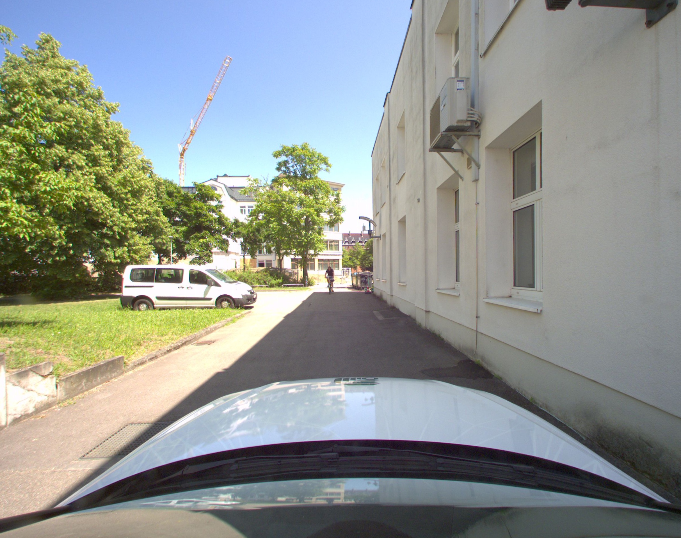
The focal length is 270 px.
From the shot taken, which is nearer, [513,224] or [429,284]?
[513,224]

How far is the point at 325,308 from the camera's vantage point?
37.1ft

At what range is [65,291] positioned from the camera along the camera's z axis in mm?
15271

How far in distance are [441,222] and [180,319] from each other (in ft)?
25.3

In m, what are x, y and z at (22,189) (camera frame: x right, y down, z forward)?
(-5.50, -1.35, 5.04)

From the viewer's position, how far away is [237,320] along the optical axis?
9.05 metres

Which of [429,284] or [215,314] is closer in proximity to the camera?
[429,284]

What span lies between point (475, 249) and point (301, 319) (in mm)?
6044

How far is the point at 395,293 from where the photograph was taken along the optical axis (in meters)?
10.6

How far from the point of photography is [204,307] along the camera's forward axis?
430 inches

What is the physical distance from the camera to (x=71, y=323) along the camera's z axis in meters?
6.59

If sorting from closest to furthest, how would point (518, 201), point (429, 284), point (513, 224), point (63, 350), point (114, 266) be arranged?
point (518, 201) → point (513, 224) → point (63, 350) → point (429, 284) → point (114, 266)

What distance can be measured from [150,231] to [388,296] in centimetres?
2222

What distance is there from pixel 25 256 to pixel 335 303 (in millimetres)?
16900

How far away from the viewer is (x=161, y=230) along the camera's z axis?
78.8 ft

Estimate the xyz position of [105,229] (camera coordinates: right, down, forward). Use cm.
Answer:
(-1303, -218, 1590)

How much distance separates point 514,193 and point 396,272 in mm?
6323

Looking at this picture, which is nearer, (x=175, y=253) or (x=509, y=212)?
(x=509, y=212)

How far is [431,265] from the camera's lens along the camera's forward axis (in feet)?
20.9

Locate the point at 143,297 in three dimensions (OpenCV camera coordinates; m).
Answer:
(-7.61, 1.12, 10.97)

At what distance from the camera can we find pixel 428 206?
21.5ft

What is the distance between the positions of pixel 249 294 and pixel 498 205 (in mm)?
9870

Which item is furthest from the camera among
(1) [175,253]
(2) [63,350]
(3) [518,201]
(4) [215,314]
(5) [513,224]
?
(1) [175,253]
